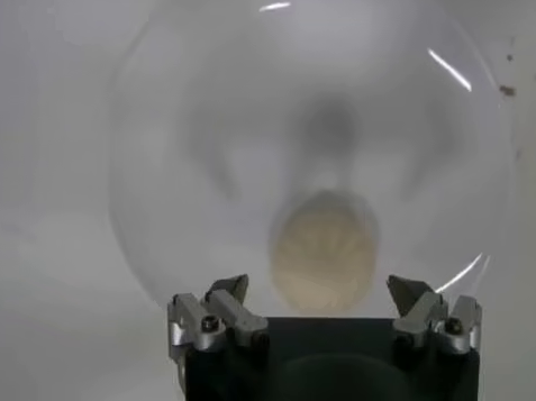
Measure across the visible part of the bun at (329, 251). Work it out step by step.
Actual size ≈ 8.6 cm
Opposite edges: (270, 251), (376, 251)
Apparent size = 376 − 270 = 106 px
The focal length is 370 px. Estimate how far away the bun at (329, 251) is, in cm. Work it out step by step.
Distance = focal length × actual size ÷ apparent size = 370 × 8.6 ÷ 106 = 30.0 cm
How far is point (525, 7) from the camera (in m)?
0.313
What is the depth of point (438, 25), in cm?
29.5
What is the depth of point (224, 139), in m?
0.288
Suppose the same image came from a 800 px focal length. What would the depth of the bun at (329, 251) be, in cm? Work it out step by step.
Distance = focal length × actual size ÷ apparent size = 800 × 8.6 ÷ 106 = 64.9 cm
